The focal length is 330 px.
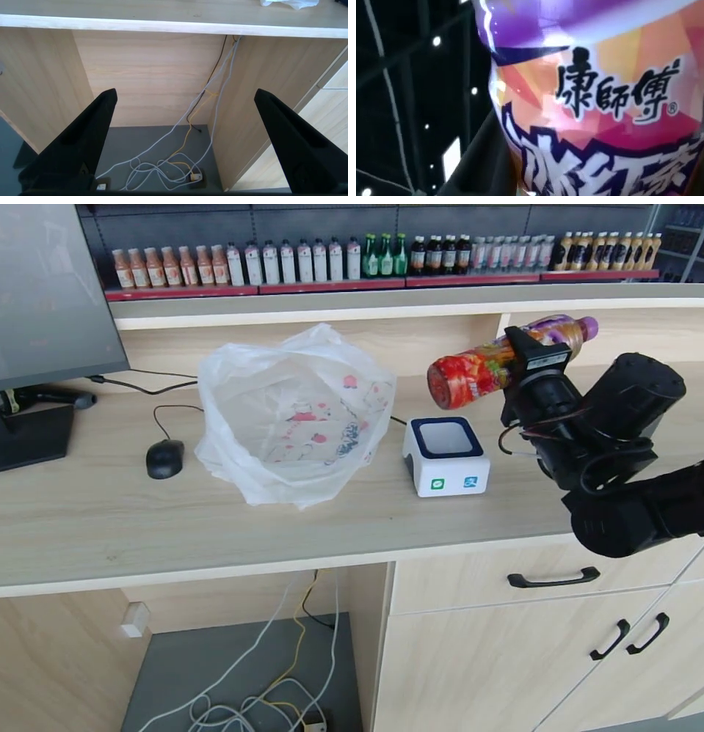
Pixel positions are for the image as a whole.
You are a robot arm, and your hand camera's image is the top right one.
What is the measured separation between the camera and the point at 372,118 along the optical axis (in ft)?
11.953

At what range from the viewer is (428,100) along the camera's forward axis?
4.143 meters

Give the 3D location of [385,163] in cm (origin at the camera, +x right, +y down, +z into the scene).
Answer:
(-165.3, 76.0, 395.8)

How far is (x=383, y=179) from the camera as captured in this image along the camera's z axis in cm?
403.4

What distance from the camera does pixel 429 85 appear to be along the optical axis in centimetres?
407.6

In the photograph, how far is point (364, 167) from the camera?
3.774 meters

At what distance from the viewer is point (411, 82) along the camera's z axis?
3.862m

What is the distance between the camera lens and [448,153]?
4.725m

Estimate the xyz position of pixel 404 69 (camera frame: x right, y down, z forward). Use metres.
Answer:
(-1.352, -0.307, 3.737)

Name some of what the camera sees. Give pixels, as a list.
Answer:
- bottle [600, 77]

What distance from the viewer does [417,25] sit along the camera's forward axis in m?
3.661
